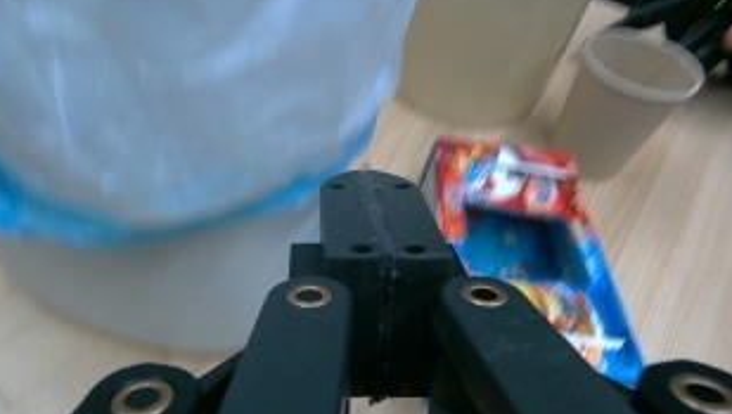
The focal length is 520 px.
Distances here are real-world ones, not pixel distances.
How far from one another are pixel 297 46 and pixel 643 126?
297 mm

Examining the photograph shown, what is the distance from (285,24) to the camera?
11.9 centimetres

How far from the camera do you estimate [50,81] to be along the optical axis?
10.6cm

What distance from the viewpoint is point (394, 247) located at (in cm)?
9.1

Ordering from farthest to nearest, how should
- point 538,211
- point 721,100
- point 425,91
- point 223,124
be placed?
point 721,100 → point 425,91 → point 538,211 → point 223,124

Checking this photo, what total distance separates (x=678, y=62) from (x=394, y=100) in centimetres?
19.6

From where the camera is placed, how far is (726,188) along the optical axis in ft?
1.33

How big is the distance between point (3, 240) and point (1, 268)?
0.07 m

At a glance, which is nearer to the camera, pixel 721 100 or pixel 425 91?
pixel 425 91

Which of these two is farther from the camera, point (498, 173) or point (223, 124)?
point (498, 173)

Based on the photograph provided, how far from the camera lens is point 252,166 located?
0.14 metres

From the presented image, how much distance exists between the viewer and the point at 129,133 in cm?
11.7

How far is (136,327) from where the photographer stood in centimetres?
24.0

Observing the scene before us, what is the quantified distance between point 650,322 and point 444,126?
19.6cm

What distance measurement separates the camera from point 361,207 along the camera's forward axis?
0.11m

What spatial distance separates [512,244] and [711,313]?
12.3 cm

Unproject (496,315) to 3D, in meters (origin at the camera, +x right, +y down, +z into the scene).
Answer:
(0.019, 0.016, 0.074)

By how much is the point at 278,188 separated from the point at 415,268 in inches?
3.16

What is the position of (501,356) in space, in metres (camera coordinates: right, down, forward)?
(0.017, 0.019, 0.065)

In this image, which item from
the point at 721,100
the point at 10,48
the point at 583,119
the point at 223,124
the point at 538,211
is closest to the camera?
the point at 10,48

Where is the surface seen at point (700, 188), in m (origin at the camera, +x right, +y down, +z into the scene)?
(0.249, -0.014, 0.402)

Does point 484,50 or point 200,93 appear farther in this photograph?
point 484,50

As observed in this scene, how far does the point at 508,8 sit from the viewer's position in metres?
0.34
